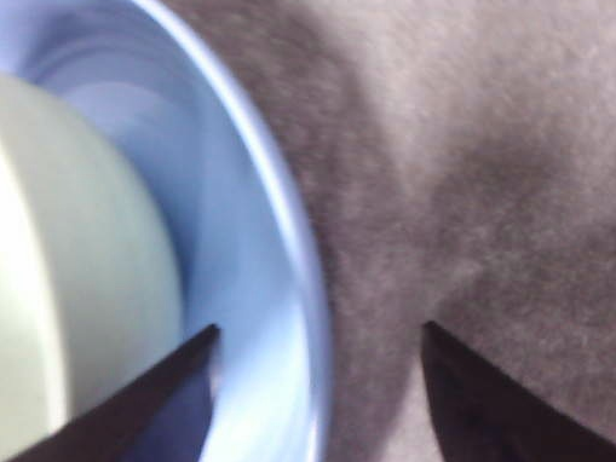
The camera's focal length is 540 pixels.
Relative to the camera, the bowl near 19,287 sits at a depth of 0.179 m.
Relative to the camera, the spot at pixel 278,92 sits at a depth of 0.136 m.
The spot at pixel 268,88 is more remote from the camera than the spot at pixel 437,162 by 0.021 m.
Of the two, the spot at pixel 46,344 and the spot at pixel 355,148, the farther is the spot at pixel 355,148.
